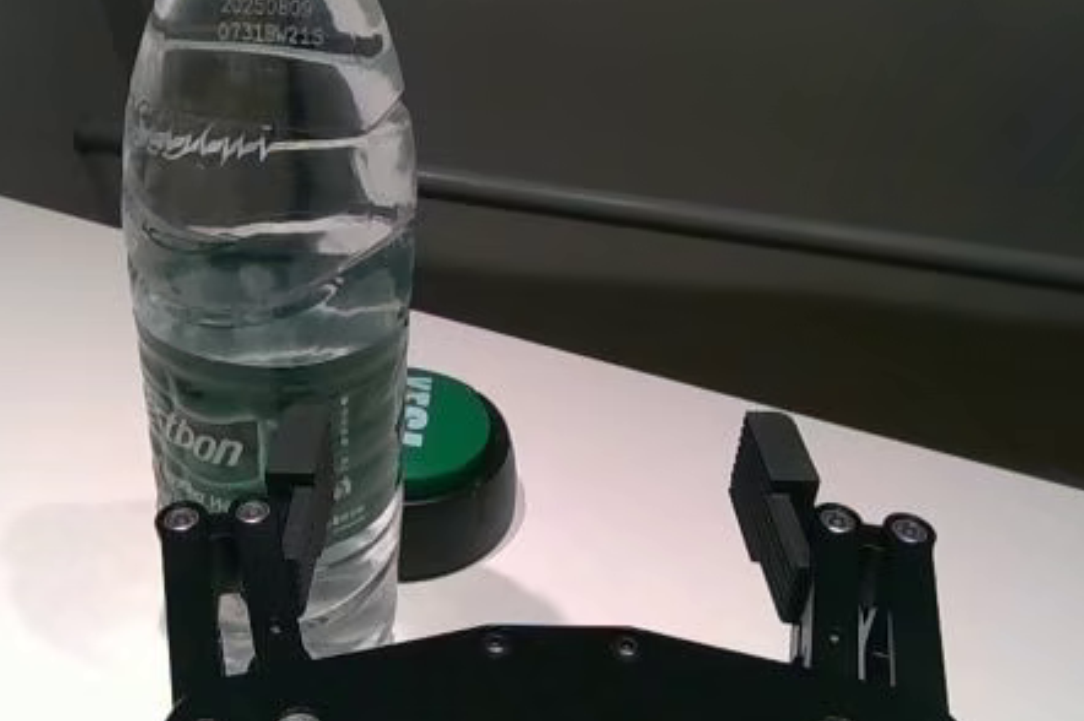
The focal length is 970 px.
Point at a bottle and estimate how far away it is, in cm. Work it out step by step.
Position in the image: (266, 136)
Opposite edges: (123, 209), (413, 209)
Size in the image = 413 − 123 = 290 px
True size ≈ 5.4 cm
Depth = focal length × true size ÷ size in the image = 970 × 5.4 ÷ 290 = 18.1 cm
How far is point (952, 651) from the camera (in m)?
0.294
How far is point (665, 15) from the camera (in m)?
0.782
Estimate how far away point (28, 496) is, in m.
0.321
